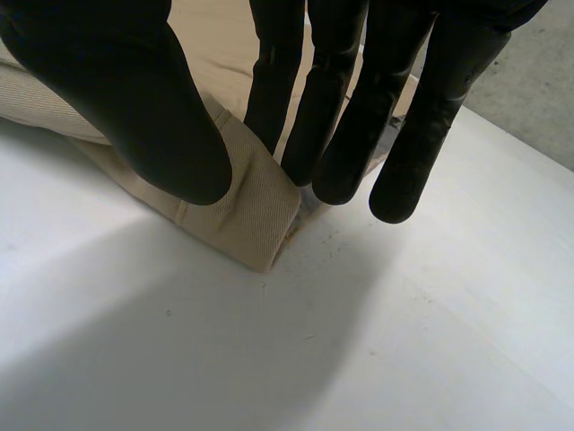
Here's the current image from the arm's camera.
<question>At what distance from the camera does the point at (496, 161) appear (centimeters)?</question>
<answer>47</answer>
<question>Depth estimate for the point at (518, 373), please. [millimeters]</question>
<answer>217</answer>
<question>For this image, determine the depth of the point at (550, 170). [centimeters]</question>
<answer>52</answer>
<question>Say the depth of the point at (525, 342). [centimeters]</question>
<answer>24</answer>
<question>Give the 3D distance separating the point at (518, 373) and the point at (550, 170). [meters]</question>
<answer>0.42</answer>
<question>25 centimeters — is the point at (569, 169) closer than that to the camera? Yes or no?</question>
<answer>No.</answer>
